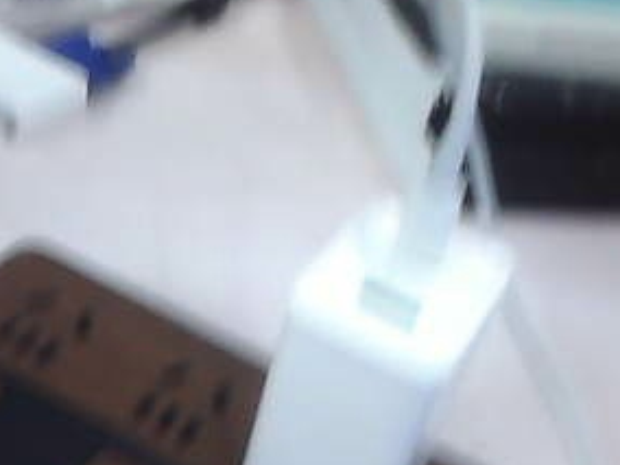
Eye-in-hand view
The z-distance from the camera to point (x=105, y=197) is 35.6 cm.
Measured from the camera, the closer of point (x=68, y=108) and the white charger at (x=361, y=391) is the white charger at (x=361, y=391).
The distance from the camera to point (x=219, y=374) is 25.1 cm.
In this photo, of point (x=492, y=276) and point (x=387, y=116), the one closer to the camera is point (x=492, y=276).
A straight line from point (x=553, y=164) to the white charger at (x=361, y=391) would be 23.9 cm long.
Point (x=553, y=164) has a depth from the camera of 39.5 cm.
